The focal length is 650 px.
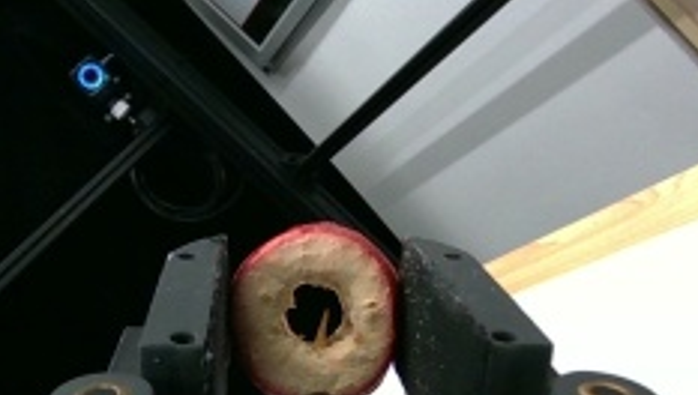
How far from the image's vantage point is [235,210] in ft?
5.20

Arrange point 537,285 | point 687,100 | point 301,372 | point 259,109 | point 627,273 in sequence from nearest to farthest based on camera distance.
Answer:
1. point 301,372
2. point 627,273
3. point 537,285
4. point 687,100
5. point 259,109

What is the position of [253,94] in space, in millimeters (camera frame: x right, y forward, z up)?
(-239, 1607, 251)

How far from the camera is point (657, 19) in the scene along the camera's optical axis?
1367 millimetres

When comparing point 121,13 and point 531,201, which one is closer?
point 121,13

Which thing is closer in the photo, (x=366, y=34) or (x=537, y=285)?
(x=537, y=285)

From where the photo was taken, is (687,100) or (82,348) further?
(687,100)

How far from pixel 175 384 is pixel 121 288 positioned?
138.6 centimetres

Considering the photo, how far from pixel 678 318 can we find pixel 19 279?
1.21 m

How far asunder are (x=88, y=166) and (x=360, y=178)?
752 millimetres

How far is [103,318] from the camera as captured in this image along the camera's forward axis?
131.1 centimetres

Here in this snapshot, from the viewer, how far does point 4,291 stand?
118.4cm

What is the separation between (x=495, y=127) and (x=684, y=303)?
1314 mm

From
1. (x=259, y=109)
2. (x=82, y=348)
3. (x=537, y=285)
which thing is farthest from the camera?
(x=259, y=109)

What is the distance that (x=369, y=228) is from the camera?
1.68 meters

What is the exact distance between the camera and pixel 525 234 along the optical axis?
1.74m

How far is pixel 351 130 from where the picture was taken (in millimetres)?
1420

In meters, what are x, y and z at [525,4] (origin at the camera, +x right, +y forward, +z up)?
(0.354, 1.435, 0.392)

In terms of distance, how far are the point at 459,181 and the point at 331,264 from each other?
1646 mm

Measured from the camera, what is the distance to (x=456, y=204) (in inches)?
69.84

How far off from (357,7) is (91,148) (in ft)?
2.31

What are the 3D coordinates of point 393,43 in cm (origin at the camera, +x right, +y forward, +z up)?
(9.8, 160.4, 36.1)

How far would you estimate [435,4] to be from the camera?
152.0 cm
